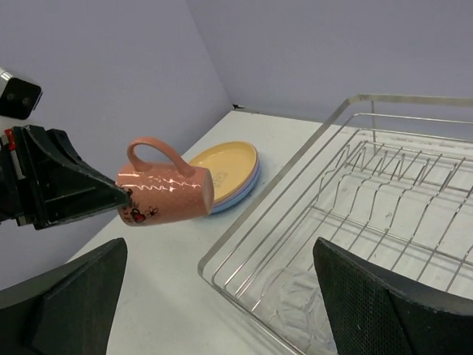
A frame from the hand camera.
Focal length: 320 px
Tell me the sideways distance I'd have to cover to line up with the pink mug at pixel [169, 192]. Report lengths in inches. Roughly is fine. left: 2 in
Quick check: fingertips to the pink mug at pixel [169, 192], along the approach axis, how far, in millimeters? 120 mm
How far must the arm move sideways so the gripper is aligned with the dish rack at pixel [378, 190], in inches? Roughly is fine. right: 10 in
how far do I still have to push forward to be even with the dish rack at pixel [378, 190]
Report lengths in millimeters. 260 mm
